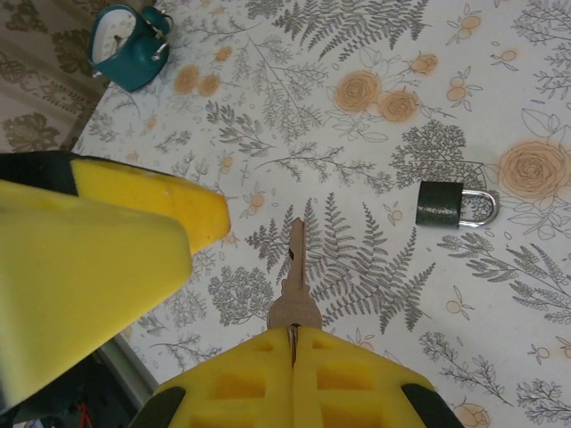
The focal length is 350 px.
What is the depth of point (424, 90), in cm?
27.3
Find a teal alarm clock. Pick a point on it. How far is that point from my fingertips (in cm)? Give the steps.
Where the fingertips would meet: at (292, 346), depth ≈ 9.3 cm
Teal alarm clock: at (128, 51), depth ≈ 39.2 cm
Ahead = object depth - fingertip depth = 39.2 - 9.3 = 29.9 cm
Right of the fingertips ≈ -18.3 cm
Down from the fingertips ≈ -22.0 cm
Distance = sqrt(ahead^2 + right^2 + down^2) = sqrt(29.9^2 + (-18.3)^2 + (-22.0)^2) = 41.4 cm
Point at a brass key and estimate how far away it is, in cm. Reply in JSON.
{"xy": [294, 307], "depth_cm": 10.0}
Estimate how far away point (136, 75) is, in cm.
41.9
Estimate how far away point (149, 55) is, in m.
0.401
